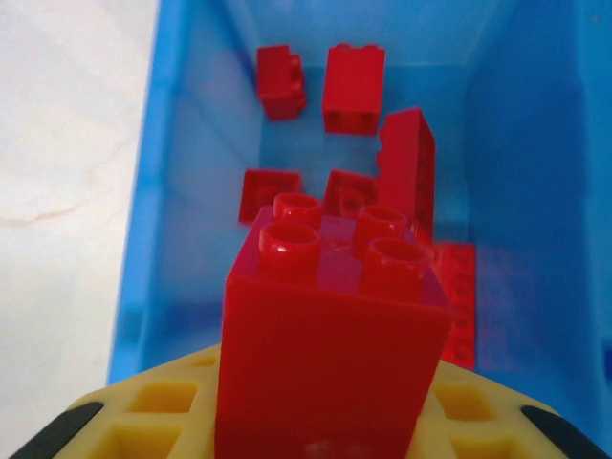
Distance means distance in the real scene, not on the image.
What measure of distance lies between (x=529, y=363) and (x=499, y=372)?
0.03 m

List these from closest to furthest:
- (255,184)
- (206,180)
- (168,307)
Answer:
1. (168,307)
2. (206,180)
3. (255,184)

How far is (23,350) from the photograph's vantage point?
238 millimetres

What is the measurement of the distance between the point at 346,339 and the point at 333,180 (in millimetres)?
159

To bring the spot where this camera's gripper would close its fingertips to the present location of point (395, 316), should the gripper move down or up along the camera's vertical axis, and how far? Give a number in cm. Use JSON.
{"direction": "up", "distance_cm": 2.2}

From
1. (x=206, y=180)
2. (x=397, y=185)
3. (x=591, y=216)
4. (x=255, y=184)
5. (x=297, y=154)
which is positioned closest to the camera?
(x=591, y=216)

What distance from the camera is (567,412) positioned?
0.11 m

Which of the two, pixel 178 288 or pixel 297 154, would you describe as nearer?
pixel 178 288

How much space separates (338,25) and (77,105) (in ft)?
0.62

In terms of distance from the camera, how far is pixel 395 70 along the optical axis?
234 millimetres

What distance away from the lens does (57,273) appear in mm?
244

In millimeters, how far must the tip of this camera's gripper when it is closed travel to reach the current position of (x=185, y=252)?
72

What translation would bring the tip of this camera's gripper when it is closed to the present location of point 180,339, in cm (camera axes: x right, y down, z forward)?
(-4.8, 0.8, 4.6)

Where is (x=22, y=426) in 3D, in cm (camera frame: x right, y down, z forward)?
(-17.4, 12.2, 23.1)

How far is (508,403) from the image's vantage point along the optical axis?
0.06 m

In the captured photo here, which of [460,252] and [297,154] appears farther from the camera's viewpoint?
[297,154]

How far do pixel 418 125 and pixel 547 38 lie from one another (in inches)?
2.59

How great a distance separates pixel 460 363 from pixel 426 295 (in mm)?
160

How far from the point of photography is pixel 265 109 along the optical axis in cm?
22.5

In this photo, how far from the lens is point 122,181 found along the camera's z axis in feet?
0.82

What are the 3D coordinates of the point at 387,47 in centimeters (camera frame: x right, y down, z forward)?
(4.9, -10.6, 21.8)

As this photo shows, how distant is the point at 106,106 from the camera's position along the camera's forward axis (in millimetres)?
259

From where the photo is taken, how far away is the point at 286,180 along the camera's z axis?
21.1cm

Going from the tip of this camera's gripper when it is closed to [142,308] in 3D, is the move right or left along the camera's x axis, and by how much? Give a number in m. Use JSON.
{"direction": "left", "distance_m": 0.053}

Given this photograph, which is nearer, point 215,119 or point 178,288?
point 178,288

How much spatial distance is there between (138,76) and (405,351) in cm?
27.4

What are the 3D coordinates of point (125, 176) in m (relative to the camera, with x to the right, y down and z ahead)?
(-0.119, -0.035, 0.249)
